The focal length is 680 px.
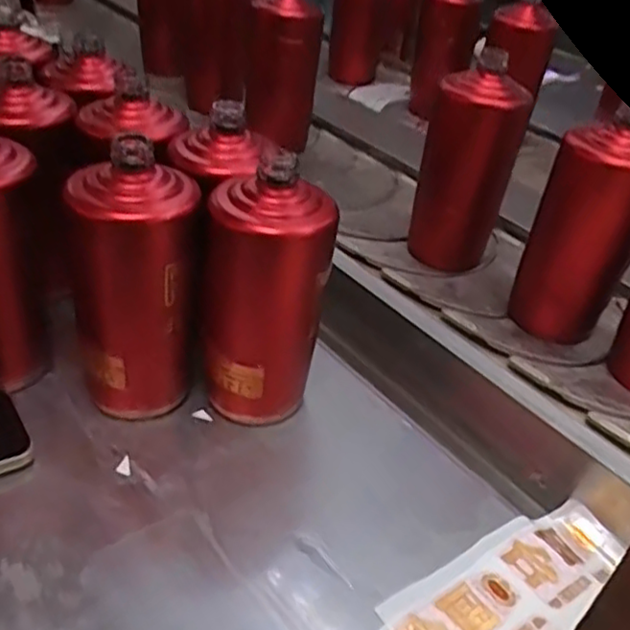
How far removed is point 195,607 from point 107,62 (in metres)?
0.475

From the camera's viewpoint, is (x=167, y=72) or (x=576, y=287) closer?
(x=576, y=287)

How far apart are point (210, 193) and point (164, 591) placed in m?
0.242

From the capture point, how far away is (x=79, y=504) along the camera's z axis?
0.430 meters

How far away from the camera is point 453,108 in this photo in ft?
1.919

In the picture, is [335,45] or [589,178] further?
[335,45]

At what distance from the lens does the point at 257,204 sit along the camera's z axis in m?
0.427

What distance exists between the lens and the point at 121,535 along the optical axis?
1.367 ft

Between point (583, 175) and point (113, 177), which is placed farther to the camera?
point (583, 175)

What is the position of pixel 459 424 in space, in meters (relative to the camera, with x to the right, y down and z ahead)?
(0.118, 0.089, 0.555)

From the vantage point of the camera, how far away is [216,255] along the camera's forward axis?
435mm

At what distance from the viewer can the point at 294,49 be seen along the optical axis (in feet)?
2.559

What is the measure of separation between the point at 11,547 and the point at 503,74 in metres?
0.517

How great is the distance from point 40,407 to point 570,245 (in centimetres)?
43.0

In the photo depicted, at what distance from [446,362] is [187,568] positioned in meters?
0.252

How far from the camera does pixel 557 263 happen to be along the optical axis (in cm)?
56.2

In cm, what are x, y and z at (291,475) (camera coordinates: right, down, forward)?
(-1.6, 10.9, 46.3)

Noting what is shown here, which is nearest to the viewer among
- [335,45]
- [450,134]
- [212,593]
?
[212,593]

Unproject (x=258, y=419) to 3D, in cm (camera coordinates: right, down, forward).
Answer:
(-4.2, 7.7, 50.5)

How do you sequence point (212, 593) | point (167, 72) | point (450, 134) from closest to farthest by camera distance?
point (212, 593) → point (450, 134) → point (167, 72)

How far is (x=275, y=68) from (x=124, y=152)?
440 mm

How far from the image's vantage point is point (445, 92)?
58.5 centimetres

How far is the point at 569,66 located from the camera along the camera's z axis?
136.5 centimetres
